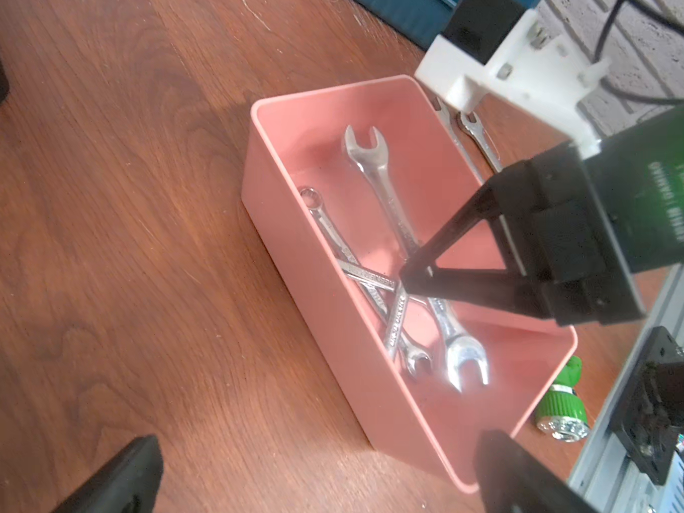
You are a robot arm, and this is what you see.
State whether the wrench near (465, 349) appears left or right of the gripper. Reply in plain English.
Going by the photo, right.
distance gripper fingertips→the pink storage box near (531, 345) (cm)? Round it. Reply in plain English.
The pink storage box is 23 cm away.
The wrench near (465, 349): how far in front of the fingers, along the direction the hand points (cm)? Round it. Reply in plain English.
14 cm.
